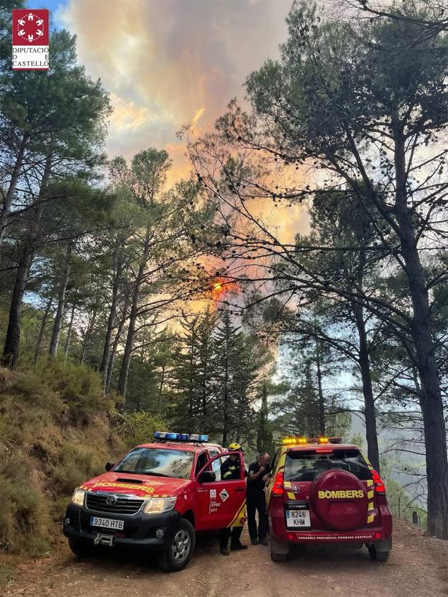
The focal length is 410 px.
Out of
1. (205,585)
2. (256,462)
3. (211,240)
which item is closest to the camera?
(205,585)

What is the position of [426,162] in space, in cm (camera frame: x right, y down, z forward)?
(498, -334, 998)

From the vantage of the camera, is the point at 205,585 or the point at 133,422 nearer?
the point at 205,585

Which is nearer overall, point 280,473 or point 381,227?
point 280,473

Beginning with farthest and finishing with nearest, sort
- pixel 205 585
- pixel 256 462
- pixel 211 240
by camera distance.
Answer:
pixel 211 240, pixel 256 462, pixel 205 585

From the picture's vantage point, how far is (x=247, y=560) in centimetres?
670

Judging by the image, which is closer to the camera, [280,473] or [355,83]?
[280,473]

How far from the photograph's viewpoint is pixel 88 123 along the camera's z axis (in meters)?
13.5

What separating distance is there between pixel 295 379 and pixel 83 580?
22624mm

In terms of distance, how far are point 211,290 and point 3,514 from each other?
5.59m

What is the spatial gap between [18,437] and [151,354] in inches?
1236

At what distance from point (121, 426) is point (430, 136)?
14260mm

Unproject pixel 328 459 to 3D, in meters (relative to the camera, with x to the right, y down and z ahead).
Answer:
(1.65, 2.56, 6.43)

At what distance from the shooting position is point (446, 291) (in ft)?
43.8

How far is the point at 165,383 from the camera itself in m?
41.9

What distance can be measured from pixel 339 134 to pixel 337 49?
1805mm

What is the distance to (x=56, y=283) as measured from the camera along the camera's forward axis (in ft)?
67.4

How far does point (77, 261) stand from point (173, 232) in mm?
5314

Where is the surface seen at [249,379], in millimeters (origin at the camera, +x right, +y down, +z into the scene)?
(1945, 6244, 31438)

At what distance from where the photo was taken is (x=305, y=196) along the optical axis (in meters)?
10.3

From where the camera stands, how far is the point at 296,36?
9.73 metres

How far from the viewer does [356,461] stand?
6402 mm

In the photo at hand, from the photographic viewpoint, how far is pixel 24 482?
7.33 metres
